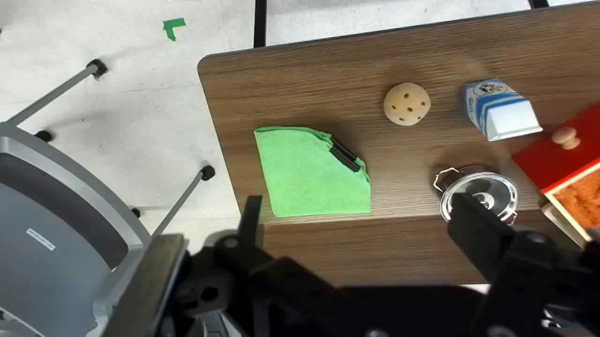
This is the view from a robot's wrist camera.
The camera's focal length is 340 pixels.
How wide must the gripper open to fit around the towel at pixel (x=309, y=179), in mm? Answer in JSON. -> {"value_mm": 147}
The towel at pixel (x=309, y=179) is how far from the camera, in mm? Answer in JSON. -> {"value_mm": 503}
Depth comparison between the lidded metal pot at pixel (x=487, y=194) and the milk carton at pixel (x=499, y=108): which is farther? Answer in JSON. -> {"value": "lidded metal pot"}
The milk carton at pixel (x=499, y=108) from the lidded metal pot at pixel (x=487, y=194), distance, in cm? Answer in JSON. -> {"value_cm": 16.9}
